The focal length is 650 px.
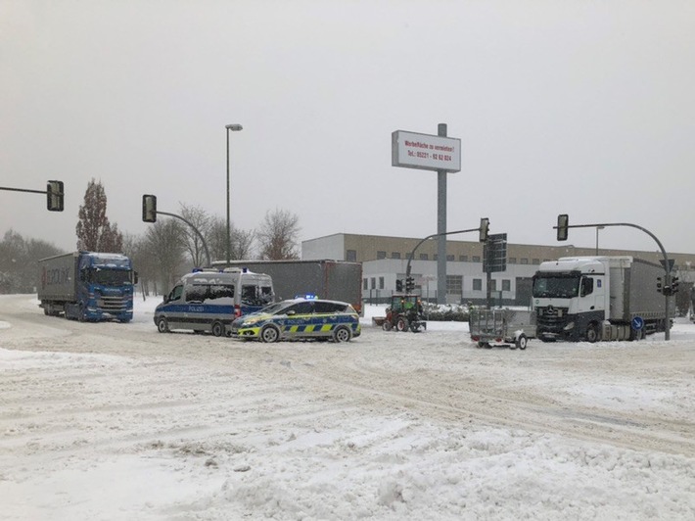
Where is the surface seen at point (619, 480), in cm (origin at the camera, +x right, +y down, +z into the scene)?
(241, 195, 581)

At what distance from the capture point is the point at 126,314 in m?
33.2

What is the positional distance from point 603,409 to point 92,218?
174 ft

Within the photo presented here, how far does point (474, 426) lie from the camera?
28.3 feet

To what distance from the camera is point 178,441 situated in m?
7.71

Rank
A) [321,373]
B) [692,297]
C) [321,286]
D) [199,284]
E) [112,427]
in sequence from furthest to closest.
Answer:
1. [692,297]
2. [321,286]
3. [199,284]
4. [321,373]
5. [112,427]

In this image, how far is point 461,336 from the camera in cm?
2775

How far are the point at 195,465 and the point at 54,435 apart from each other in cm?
237

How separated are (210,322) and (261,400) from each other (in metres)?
15.2

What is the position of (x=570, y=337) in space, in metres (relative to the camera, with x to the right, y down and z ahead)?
(8.47, 2.92, 24.88)

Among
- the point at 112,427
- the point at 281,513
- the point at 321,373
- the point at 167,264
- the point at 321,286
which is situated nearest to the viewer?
the point at 281,513

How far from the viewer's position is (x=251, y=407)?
988 centimetres

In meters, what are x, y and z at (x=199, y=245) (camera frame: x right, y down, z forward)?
(-14.55, -1.49, 64.19)

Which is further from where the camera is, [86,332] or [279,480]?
[86,332]

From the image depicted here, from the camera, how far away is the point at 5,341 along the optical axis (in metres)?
20.0

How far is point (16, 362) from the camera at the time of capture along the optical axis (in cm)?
1402

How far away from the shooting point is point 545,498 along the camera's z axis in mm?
5348

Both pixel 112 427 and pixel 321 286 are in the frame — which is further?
pixel 321 286

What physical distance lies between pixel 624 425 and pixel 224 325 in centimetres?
1800

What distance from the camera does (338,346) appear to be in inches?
861

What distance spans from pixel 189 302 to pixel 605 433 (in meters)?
19.9

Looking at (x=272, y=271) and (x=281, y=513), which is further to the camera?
(x=272, y=271)

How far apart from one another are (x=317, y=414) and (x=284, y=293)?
23.0m
